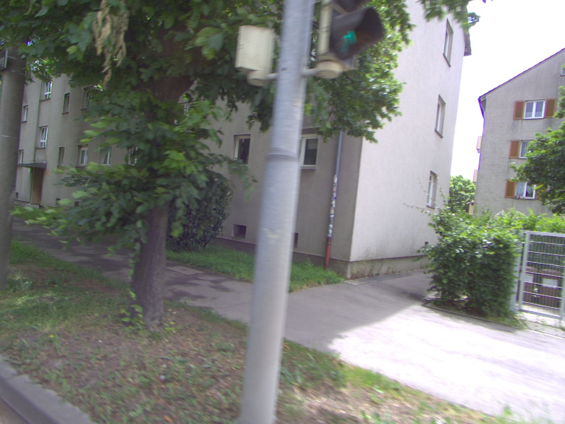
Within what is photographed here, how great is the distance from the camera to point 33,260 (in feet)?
20.8

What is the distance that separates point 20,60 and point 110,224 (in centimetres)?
141

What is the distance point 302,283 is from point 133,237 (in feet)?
14.5

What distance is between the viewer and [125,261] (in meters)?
7.43

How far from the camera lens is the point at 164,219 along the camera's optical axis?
3499 millimetres

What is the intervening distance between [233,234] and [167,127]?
738cm

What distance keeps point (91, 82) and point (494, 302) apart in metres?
7.39

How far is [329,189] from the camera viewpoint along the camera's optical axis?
871 centimetres

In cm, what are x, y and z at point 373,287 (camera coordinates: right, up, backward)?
(212, -167, -802)

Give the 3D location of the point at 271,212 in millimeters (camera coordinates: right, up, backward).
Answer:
(-64, -7, -2115)

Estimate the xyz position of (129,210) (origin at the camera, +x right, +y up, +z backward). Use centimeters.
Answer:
(-136, 1, -309)

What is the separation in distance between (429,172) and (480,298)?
23.1ft

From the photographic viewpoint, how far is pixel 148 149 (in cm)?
302

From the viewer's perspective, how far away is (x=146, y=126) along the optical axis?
306cm

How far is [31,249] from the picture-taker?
6.93m

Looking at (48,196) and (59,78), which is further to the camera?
(48,196)

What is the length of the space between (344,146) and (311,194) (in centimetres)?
141

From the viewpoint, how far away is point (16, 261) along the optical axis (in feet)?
19.6

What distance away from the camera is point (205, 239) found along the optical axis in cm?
874

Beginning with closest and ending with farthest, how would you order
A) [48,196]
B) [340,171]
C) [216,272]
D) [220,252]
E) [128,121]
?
[128,121], [216,272], [340,171], [220,252], [48,196]

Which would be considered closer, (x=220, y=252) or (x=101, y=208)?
(x=101, y=208)

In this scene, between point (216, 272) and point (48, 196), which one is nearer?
point (216, 272)

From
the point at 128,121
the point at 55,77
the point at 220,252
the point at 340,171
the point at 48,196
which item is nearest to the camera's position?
the point at 128,121
